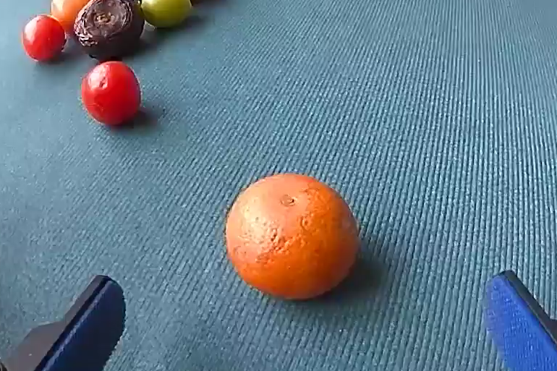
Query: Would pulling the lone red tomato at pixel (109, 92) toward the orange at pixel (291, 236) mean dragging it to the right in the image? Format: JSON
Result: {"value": "yes"}
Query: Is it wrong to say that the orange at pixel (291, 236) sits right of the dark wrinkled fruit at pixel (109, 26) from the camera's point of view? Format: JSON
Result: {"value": "no"}
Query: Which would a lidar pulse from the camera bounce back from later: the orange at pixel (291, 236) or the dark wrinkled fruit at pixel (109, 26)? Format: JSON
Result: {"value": "the dark wrinkled fruit"}
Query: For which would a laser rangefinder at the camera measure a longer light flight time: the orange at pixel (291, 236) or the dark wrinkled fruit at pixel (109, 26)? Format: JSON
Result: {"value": "the dark wrinkled fruit"}
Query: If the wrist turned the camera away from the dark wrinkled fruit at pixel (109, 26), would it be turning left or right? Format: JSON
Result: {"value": "right"}
